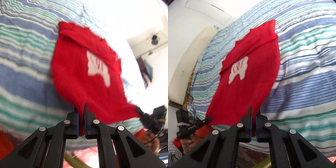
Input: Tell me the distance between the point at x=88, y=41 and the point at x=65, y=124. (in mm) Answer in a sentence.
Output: The point at x=65, y=124 lies at a distance from the point at x=88, y=41 of about 370 millimeters.
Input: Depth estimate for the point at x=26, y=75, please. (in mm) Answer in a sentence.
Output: The distance from the camera to the point at x=26, y=75 is 148 millimeters.
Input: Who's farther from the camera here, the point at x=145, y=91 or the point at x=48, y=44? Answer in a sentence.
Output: Of the pair the point at x=145, y=91 and the point at x=48, y=44, the one farther out is the point at x=145, y=91.
